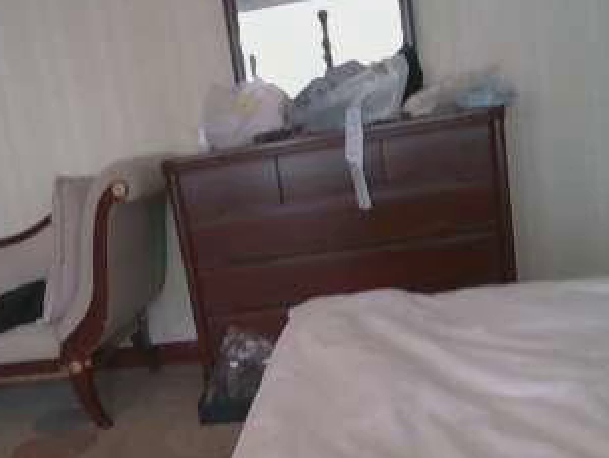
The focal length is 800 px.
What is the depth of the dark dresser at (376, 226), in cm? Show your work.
True size ≈ 114.8 cm
Edge pixels: (185, 264), (510, 200)
Size in the image = sqrt((510 - 185)^2 + (264 - 200)^2) = 331 px
Depth = focal length * true size / size in the image = 800 * 114.8 / 331 = 277.5 cm
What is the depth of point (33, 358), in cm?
283.4
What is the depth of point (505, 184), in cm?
265.2
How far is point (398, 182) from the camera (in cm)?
270.6
